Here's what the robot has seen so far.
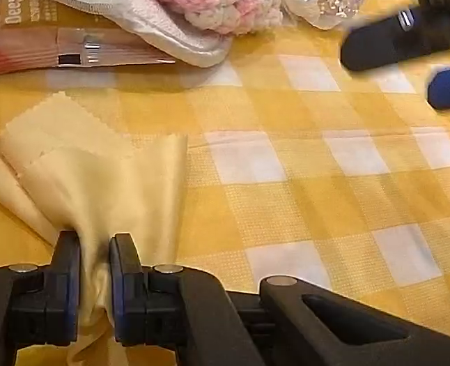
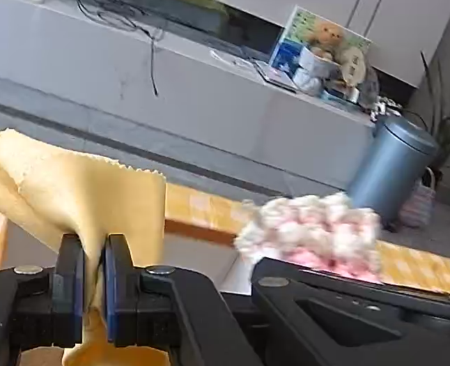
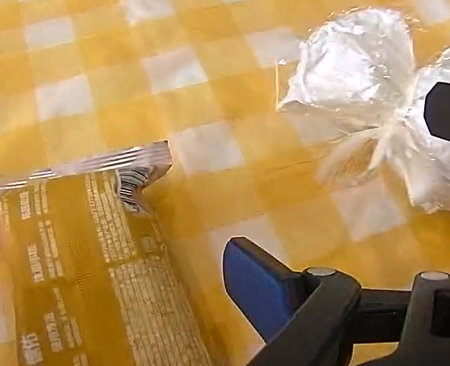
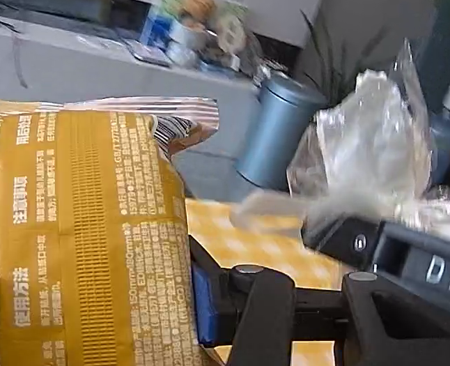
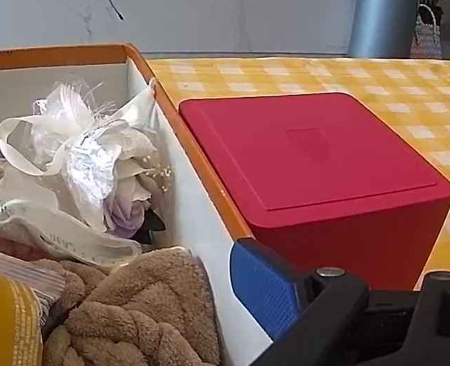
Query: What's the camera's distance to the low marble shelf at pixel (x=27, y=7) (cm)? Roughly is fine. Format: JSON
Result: {"estimate_cm": 152}
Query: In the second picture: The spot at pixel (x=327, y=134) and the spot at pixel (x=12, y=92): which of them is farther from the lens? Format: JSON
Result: {"estimate": "spot at pixel (x=327, y=134)"}
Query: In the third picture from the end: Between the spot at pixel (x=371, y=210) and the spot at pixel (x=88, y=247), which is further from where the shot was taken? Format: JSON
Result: {"estimate": "spot at pixel (x=371, y=210)"}
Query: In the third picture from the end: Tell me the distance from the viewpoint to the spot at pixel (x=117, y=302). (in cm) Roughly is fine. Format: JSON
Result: {"estimate_cm": 16}
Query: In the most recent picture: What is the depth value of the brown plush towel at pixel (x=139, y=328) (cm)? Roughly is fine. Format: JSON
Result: {"estimate_cm": 21}
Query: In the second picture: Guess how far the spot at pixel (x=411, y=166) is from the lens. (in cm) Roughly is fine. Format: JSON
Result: {"estimate_cm": 186}
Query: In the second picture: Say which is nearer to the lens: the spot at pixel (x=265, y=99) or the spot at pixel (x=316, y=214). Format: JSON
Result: {"estimate": "spot at pixel (x=316, y=214)"}
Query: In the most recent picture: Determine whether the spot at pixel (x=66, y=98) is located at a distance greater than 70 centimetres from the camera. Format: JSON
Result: {"estimate": false}
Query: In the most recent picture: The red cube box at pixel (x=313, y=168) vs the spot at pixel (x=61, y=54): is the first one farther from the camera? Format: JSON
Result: {"estimate": false}
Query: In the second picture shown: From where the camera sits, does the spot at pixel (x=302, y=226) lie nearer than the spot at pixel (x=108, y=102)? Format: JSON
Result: {"estimate": true}
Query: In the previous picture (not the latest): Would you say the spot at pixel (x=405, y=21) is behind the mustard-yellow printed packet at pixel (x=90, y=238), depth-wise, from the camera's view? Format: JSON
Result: {"estimate": true}
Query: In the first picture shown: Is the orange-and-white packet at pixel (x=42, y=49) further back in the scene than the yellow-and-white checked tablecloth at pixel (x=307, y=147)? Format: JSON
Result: {"estimate": false}
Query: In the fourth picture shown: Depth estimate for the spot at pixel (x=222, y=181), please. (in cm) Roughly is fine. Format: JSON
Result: {"estimate_cm": 187}
